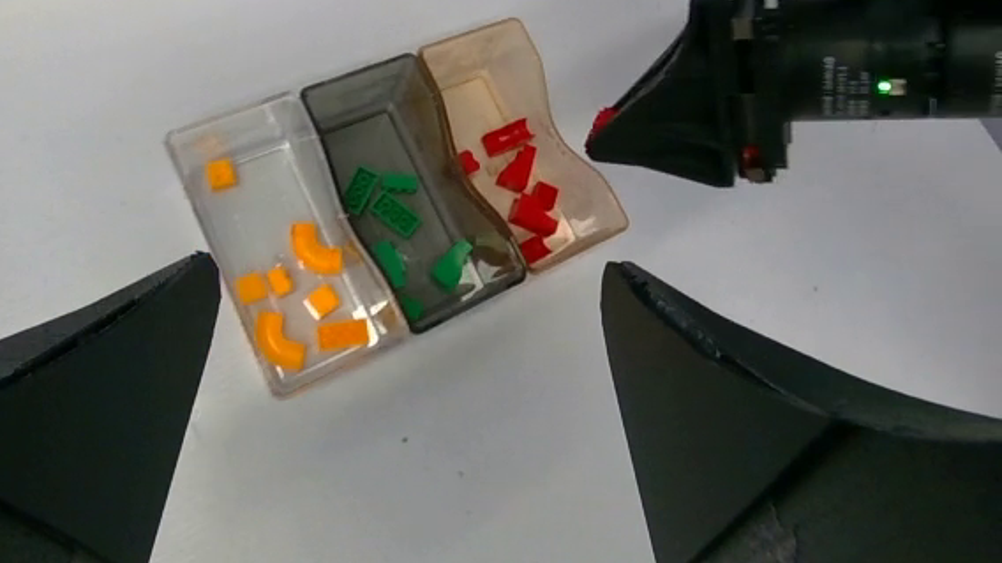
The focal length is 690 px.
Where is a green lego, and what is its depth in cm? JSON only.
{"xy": [388, 210], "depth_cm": 46.2}
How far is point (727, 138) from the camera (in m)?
0.32
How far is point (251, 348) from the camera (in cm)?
41.8
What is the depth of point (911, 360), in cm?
54.5
